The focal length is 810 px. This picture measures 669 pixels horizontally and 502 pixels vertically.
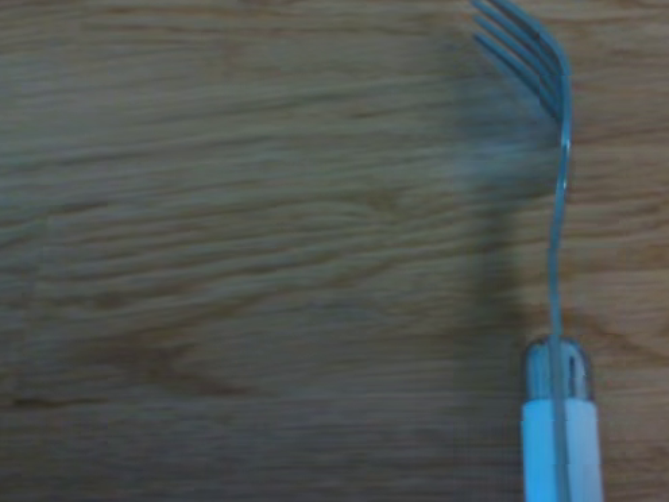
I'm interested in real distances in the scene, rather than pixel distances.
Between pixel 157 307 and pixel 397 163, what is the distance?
0.221ft

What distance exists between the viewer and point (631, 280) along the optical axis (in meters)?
0.181

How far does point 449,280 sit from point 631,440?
51 millimetres

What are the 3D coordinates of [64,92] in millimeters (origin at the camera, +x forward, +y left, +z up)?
(219, 71, 42)

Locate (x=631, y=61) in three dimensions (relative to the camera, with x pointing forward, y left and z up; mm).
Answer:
(215, -80, 51)

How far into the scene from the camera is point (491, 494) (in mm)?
158

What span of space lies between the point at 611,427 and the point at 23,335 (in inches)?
4.98

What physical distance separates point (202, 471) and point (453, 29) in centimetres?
13.6

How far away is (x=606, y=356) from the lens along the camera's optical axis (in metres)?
0.172

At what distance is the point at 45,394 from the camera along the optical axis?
0.175 meters

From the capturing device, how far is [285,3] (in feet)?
0.764

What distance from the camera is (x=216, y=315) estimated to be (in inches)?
7.17

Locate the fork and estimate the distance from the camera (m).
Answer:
(556,370), 0.155 m

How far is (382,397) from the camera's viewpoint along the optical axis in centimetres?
17.0

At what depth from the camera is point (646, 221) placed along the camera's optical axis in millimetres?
189
